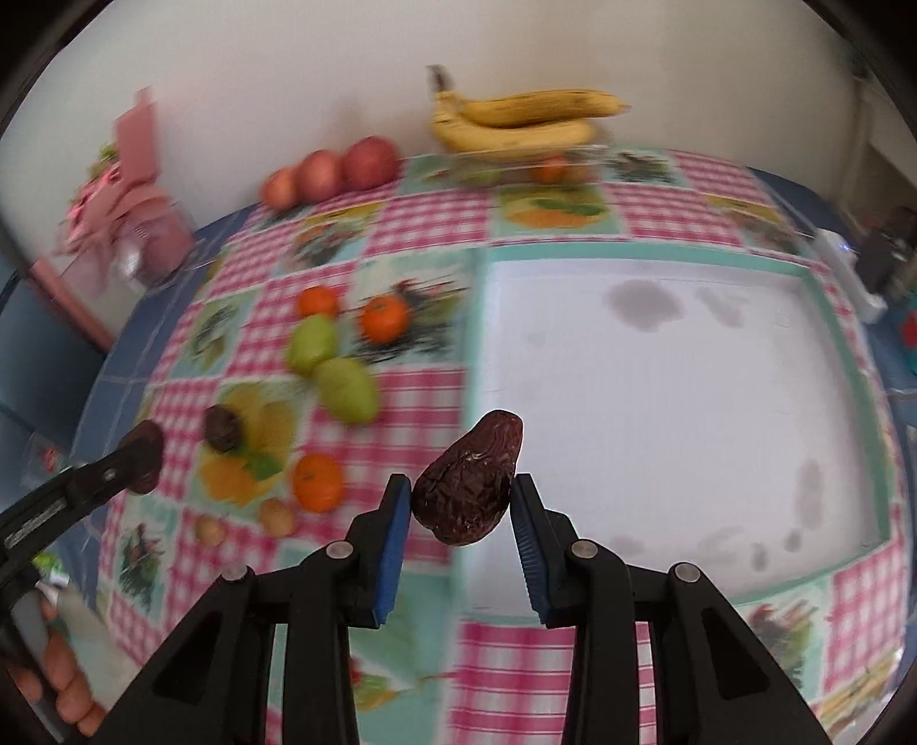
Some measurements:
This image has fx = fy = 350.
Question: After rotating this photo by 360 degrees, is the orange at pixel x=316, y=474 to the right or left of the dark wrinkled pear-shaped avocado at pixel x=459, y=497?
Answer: left

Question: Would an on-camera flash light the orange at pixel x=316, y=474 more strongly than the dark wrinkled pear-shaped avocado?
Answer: no

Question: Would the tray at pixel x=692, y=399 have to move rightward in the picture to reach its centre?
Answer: no

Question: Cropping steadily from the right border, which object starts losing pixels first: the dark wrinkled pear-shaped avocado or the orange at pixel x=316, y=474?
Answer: the dark wrinkled pear-shaped avocado

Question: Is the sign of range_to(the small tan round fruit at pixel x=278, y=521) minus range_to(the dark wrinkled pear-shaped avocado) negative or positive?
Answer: positive

